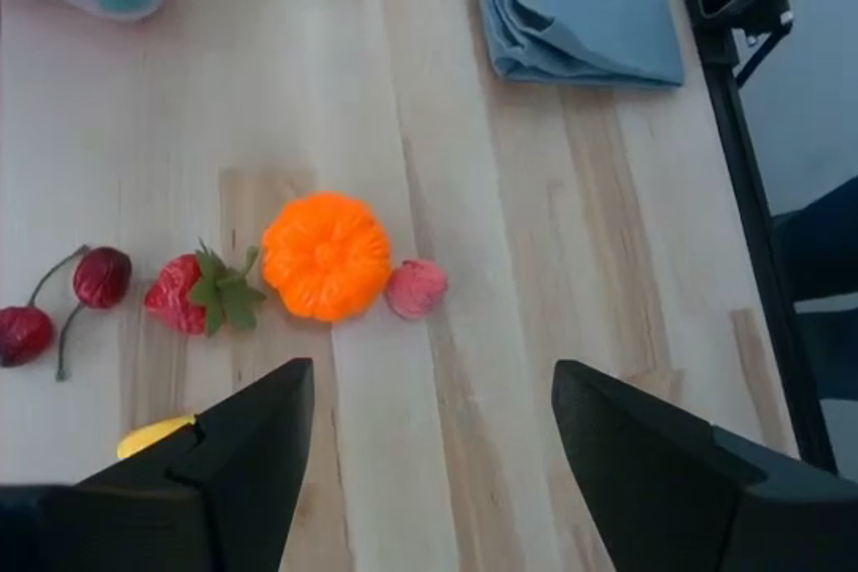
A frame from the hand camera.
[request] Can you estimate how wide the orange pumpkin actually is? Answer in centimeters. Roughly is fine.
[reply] That'd be about 5 cm.
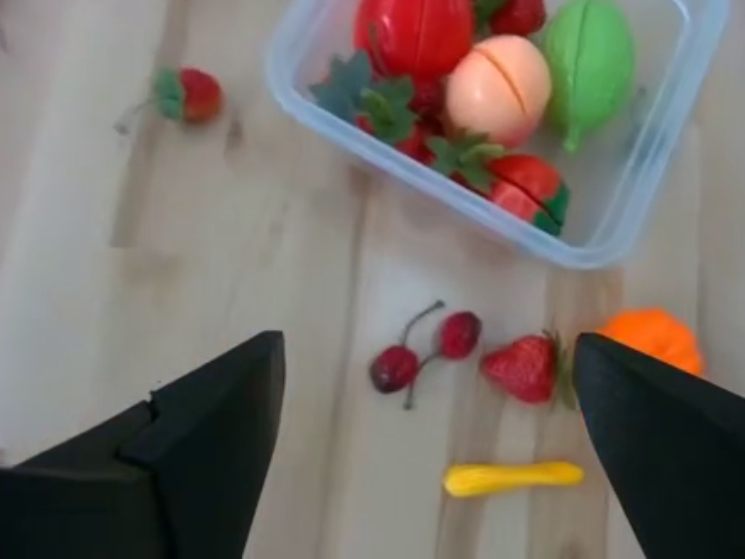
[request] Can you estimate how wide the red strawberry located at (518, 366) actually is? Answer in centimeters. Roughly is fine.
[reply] That'd be about 4 cm.
